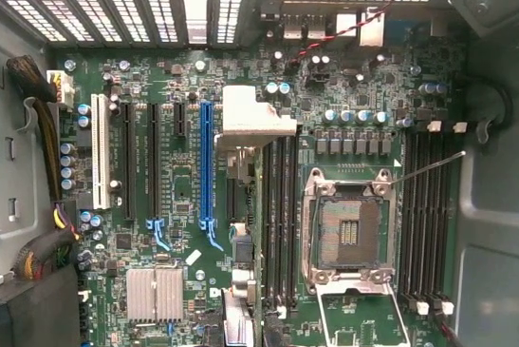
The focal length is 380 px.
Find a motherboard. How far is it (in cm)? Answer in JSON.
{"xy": [297, 222], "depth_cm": 30.1}
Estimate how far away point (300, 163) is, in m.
0.298
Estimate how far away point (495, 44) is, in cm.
26.7
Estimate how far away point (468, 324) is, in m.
0.296
